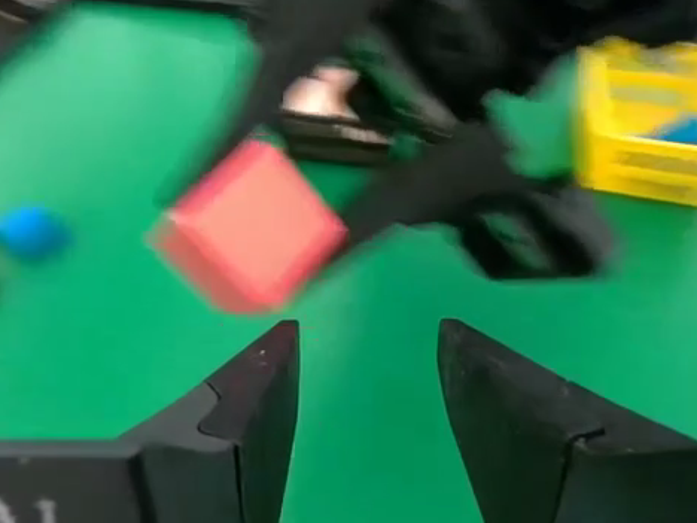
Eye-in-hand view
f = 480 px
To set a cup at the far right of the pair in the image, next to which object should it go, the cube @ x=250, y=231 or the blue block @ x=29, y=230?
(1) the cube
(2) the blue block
1
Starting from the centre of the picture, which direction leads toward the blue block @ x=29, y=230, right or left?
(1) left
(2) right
1
